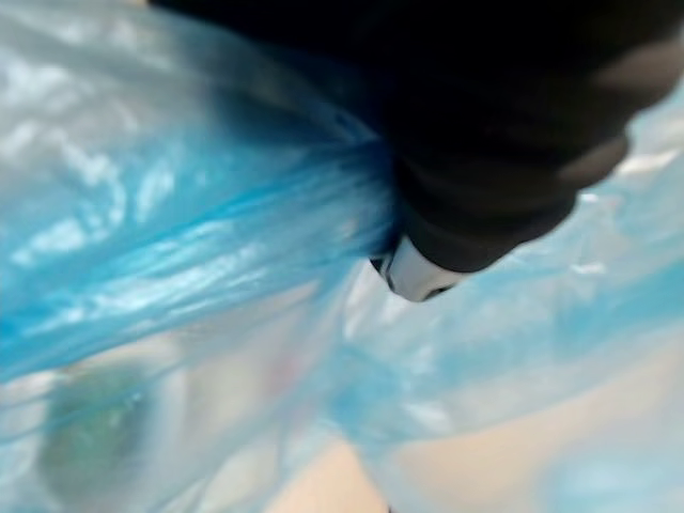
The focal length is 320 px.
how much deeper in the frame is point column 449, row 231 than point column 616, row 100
4.5 cm
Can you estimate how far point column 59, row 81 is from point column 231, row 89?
3.2 cm
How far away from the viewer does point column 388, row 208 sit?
8.4 cm
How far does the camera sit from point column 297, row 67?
6.7 cm
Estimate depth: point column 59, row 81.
6.3 cm
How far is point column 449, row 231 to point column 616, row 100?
4.8 cm
